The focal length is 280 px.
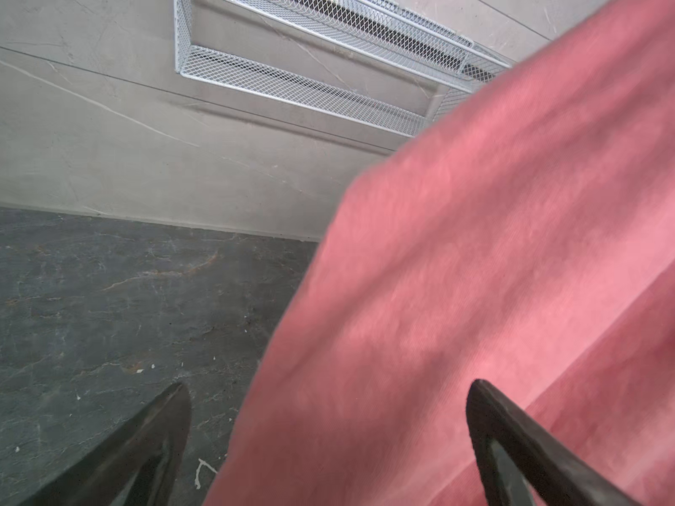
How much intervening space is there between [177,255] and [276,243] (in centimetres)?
18.7

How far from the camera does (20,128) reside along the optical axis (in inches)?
15.85

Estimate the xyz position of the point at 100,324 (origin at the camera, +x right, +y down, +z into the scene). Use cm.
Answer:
(-31.6, 8.8, 37.2)

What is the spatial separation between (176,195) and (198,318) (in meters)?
0.241

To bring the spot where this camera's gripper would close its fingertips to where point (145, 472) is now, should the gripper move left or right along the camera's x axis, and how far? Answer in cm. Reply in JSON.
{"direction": "left", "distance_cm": 5.0}

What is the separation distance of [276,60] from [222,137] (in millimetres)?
151

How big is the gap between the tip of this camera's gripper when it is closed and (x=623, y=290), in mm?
116

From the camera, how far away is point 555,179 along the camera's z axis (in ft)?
0.385

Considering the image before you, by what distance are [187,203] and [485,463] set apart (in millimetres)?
587

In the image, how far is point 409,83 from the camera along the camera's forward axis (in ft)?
1.630

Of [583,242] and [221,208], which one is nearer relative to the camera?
[583,242]

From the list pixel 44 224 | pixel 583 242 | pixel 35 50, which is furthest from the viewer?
pixel 44 224

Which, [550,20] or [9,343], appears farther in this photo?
[550,20]

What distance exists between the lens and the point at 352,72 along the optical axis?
46.3cm

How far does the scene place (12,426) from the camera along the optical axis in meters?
0.281

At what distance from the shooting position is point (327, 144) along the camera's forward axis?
1.764ft

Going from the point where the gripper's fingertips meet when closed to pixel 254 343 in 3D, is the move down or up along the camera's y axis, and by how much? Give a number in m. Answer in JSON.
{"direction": "down", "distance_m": 0.079}

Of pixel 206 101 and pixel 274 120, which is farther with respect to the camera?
pixel 274 120

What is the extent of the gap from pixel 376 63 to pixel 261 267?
15.33 inches

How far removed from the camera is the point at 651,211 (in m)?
0.105

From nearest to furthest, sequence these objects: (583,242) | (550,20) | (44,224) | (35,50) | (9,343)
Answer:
1. (583,242)
2. (9,343)
3. (35,50)
4. (44,224)
5. (550,20)

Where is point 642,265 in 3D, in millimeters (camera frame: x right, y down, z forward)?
(113, 4, 108)

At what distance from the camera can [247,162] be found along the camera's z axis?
0.521 m

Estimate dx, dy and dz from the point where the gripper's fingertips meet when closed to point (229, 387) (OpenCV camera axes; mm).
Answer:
(-139, 117, 278)

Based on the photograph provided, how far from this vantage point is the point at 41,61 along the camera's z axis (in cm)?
36.1

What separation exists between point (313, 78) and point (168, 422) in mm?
485

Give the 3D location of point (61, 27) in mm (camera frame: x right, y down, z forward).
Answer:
(-357, -273, 345)
